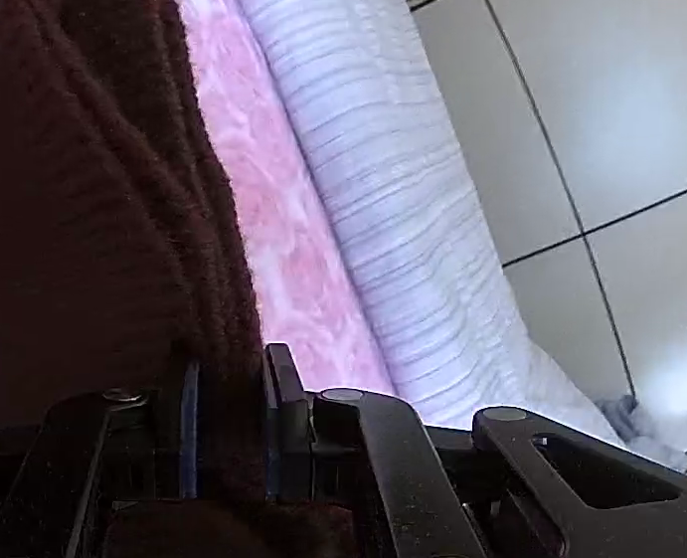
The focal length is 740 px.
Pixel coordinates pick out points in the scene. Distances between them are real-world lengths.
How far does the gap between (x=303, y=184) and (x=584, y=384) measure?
1.56 meters

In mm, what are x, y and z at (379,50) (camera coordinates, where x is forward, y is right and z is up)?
(927, 51, 295)

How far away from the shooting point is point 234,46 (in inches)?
30.26

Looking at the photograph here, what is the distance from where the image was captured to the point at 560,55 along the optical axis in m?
2.05

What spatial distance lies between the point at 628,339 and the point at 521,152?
2.097 feet

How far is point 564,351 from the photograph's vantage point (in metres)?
2.12

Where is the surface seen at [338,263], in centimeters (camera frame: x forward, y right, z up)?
(82.8, -0.6, 1.8)

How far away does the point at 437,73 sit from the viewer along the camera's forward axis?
7.105 feet

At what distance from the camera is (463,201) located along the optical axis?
1.04 meters

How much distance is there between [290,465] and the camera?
0.314 ft

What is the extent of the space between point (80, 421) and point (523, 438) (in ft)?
0.18

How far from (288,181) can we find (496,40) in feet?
5.07

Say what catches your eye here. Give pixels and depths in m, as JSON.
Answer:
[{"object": "white ribbed duvet", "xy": [332, 12], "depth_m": 0.868}]

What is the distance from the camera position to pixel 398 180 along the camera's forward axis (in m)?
0.85

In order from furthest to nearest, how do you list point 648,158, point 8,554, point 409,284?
1. point 648,158
2. point 409,284
3. point 8,554

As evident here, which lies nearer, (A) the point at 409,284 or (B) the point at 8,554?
(B) the point at 8,554

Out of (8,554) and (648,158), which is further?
(648,158)

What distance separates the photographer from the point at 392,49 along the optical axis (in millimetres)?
973
